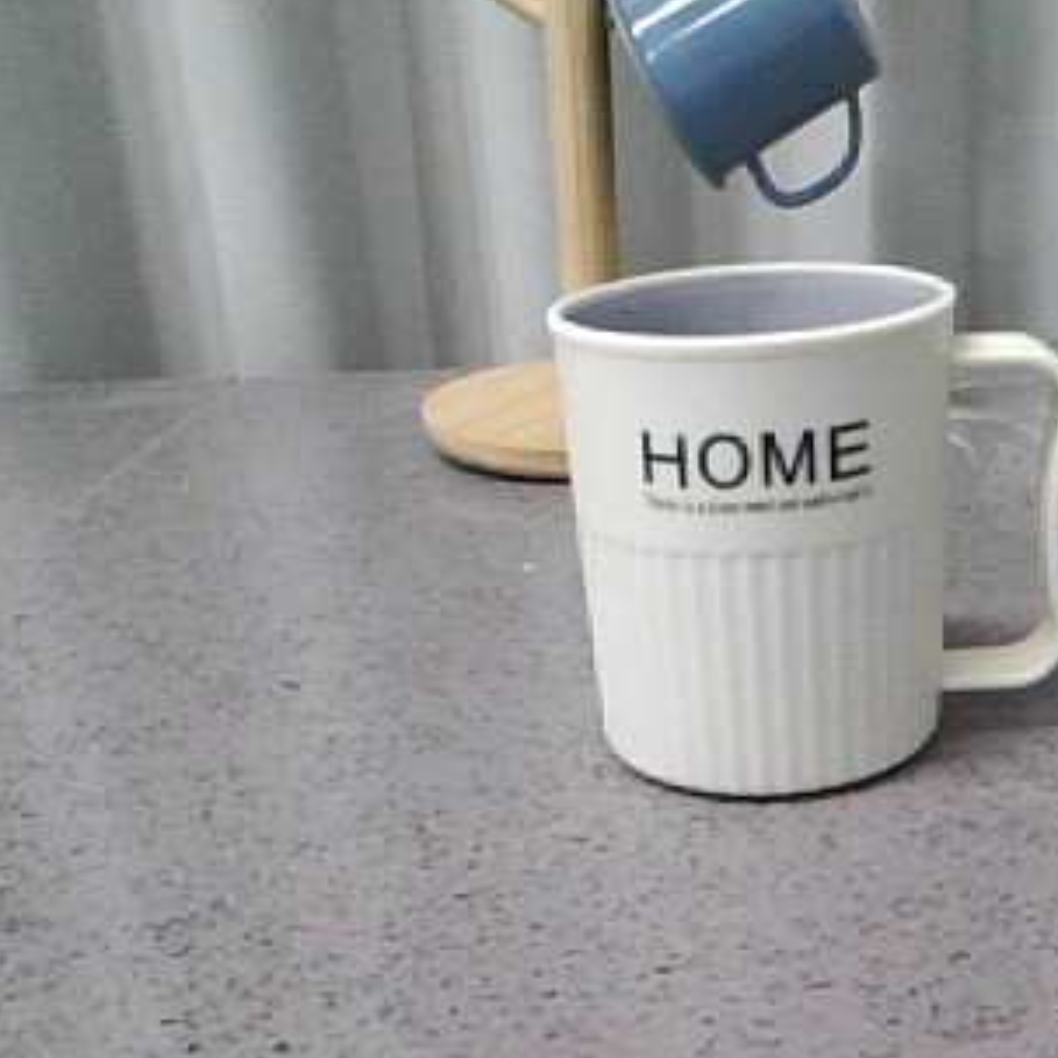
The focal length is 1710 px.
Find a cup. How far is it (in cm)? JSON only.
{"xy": [766, 535], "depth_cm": 33.2}
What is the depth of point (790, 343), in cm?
31.5
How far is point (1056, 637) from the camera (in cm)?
37.6
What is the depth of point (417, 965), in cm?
30.6
